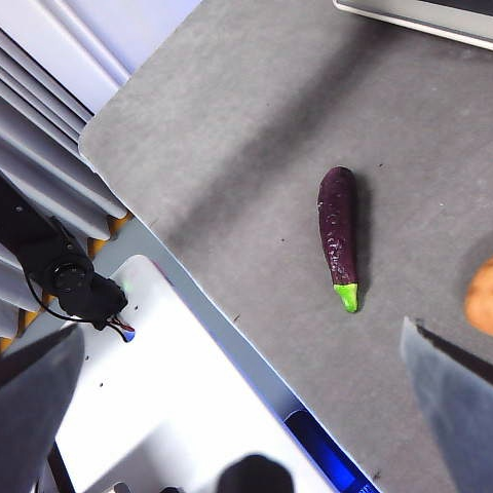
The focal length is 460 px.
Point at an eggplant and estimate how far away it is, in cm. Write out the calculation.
Pixel: (338, 192)
Endpoints: (322, 239), (355, 239)
Apparent size = 355 - 322 = 33 px
Physical size ~ 3.4 cm
Distance from the camera = focal length * physical size / apparent size = 460 * 3.4 / 33 = 47.4 cm
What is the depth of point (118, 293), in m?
0.618
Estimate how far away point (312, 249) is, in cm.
53.5
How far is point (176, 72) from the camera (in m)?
0.816
